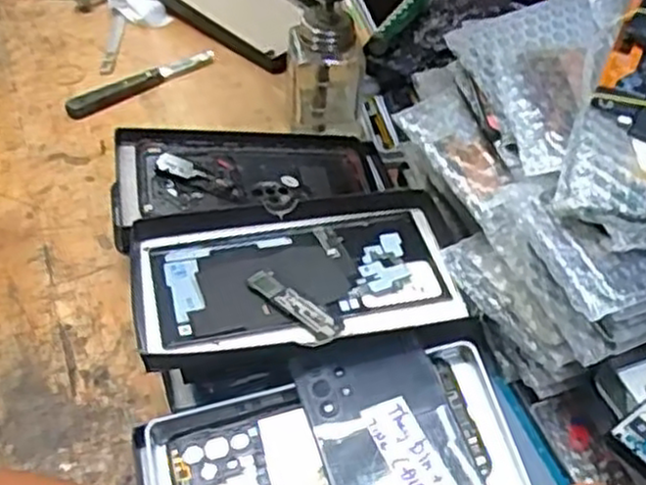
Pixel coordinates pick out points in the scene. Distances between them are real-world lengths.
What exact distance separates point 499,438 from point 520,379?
0.120 feet

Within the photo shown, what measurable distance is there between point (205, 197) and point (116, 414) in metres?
0.16

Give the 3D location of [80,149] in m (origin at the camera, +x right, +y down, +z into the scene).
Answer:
(-0.179, -0.067, 0.579)

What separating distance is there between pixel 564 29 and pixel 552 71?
43 mm

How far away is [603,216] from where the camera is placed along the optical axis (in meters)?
0.34

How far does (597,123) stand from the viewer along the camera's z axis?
366 mm

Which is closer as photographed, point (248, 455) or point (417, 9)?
point (248, 455)

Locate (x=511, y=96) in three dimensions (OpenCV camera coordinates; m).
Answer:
(0.096, -0.073, 0.398)

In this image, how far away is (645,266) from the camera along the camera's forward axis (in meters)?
0.34

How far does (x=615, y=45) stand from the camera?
395 mm

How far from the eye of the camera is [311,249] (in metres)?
0.45

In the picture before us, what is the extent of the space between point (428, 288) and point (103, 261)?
21.7 centimetres

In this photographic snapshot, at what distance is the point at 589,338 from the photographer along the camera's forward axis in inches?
13.90

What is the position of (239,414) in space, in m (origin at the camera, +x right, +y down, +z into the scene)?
(-0.045, 0.093, 0.399)

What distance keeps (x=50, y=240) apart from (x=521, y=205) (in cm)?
31.2

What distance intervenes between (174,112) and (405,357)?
0.33 m

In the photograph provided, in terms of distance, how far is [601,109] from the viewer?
0.37m

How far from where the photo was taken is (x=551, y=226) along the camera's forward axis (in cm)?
35.7

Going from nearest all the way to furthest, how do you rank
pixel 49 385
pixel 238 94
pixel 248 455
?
1. pixel 248 455
2. pixel 49 385
3. pixel 238 94

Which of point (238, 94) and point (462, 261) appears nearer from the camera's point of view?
point (462, 261)

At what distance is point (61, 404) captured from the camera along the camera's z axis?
42.3cm

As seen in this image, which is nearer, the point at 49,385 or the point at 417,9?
the point at 49,385

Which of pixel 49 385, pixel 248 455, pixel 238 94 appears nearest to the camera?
pixel 248 455
